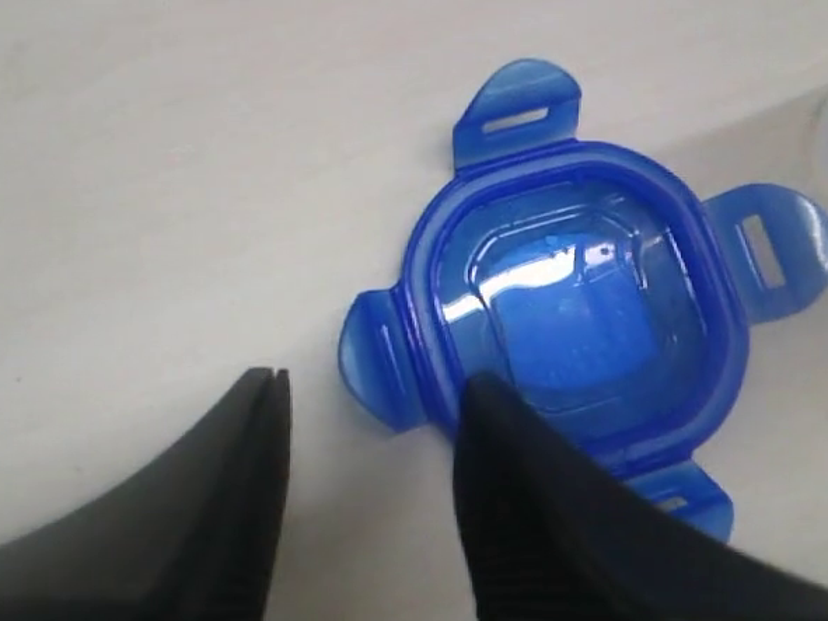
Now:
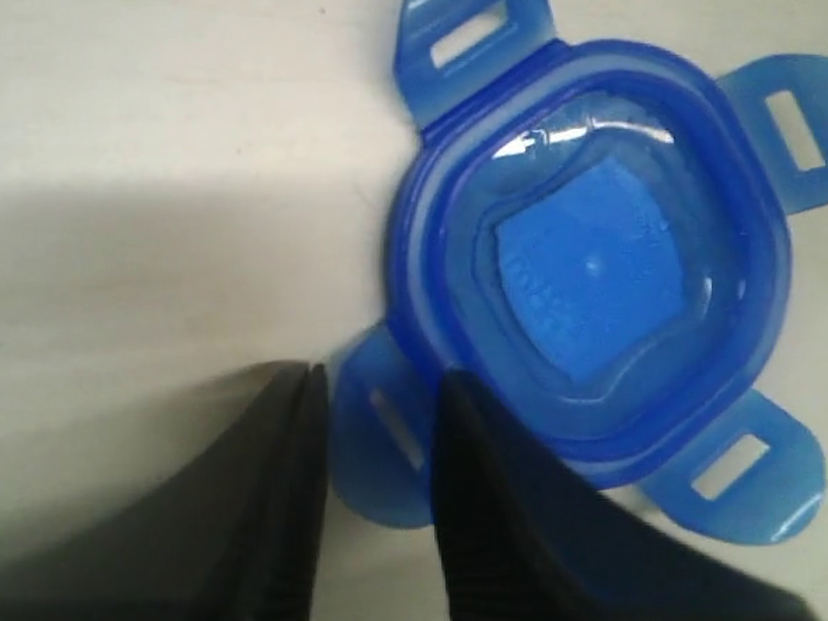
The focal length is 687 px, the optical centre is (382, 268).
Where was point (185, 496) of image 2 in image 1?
on the gripper
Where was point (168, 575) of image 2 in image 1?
on the gripper
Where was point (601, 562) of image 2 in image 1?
on the gripper
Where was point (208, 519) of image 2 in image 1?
on the gripper
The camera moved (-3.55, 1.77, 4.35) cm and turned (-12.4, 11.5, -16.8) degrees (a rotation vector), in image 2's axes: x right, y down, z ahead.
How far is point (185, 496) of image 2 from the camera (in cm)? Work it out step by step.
Match in image 1: it moves with the camera, so can't triangulate
Estimated depth ~ 7.5 cm
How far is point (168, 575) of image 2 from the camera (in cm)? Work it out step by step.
Match in image 1: it moves with the camera, so can't triangulate
Estimated depth ~ 5.8 cm
